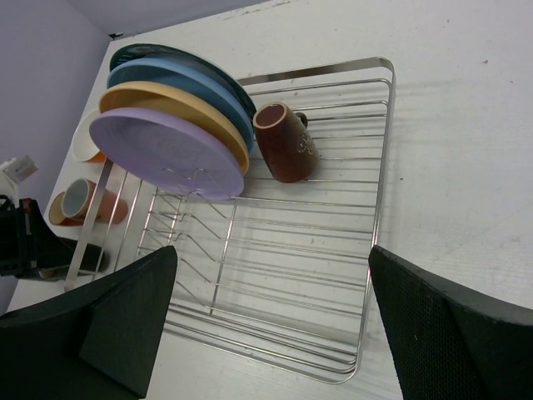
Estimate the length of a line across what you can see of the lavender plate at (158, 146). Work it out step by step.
Physical size ≈ 18.4 cm
Opposite edges: (98, 117), (243, 189)
Size in the image = sqrt((243 - 98)^2 + (189 - 117)^2) = 162 px
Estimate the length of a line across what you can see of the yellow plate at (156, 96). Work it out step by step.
Physical size ≈ 15.8 cm
Opposite edges: (110, 87), (245, 145)
Size in the image = sqrt((245 - 110)^2 + (145 - 87)^2) = 147 px
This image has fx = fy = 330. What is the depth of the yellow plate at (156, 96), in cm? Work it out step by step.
Depth = focal length * physical size / size in the image = 330 * 15.8 / 147 = 35.5 cm
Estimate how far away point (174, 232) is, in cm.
51.5
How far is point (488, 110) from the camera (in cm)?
36.7
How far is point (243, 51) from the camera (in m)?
0.585
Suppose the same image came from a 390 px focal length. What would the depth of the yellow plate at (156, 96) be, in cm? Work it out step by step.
Depth = focal length * physical size / size in the image = 390 * 15.8 / 147 = 41.9 cm
